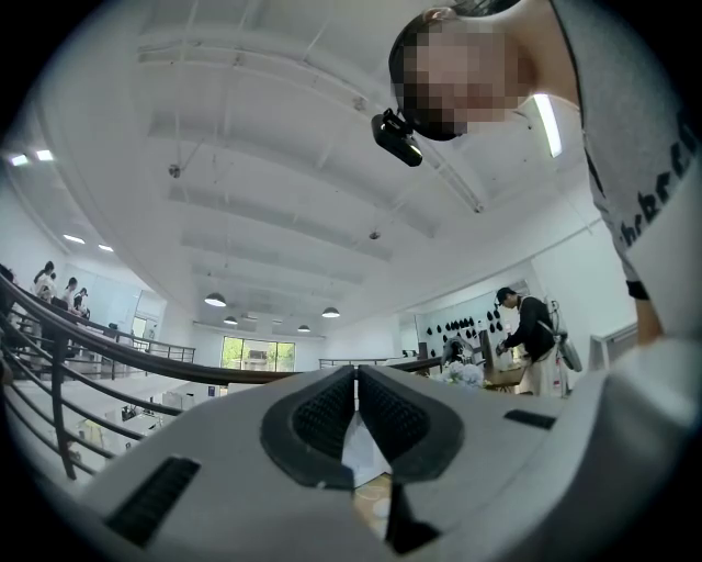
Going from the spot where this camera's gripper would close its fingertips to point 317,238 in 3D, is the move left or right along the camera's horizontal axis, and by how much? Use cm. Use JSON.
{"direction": "left", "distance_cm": 77.2}

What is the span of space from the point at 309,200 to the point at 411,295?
3132 millimetres

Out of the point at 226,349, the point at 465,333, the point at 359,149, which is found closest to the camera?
the point at 359,149

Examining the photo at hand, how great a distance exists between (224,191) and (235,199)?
26.3 cm

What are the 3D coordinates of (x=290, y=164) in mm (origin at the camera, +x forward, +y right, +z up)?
(2082, -917, 1749)

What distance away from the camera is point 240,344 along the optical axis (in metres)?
5.535

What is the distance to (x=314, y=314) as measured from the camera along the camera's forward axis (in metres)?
6.852

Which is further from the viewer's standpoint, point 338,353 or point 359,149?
point 338,353

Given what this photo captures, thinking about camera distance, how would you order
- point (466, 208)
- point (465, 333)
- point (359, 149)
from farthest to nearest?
point (465, 333) > point (466, 208) > point (359, 149)

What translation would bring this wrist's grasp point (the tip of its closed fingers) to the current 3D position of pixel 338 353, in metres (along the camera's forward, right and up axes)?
(5.782, -0.500, -2.703)

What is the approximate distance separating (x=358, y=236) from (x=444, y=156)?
2450 mm

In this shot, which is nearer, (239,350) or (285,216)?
(285,216)

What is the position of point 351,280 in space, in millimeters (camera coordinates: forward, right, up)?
(5340, 3, 13)

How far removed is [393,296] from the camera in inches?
171.93

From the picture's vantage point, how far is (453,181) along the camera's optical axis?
219.8cm

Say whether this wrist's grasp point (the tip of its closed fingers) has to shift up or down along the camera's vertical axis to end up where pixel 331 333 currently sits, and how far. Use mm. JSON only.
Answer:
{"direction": "down", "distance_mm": 2042}

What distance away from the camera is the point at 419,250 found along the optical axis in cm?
390.9

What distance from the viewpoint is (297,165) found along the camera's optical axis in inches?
84.37

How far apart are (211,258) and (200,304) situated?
102.57 inches

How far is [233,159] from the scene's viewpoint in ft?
6.441

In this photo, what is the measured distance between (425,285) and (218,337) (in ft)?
24.593

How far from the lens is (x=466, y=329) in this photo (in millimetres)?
3947

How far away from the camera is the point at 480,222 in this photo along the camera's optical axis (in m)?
2.764

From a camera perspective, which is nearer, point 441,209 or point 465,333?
point 441,209

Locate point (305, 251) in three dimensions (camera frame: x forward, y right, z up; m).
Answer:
(4.165, -1.195, 0.754)

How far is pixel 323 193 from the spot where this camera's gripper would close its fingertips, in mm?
3199

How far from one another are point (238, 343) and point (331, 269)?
15.702 ft
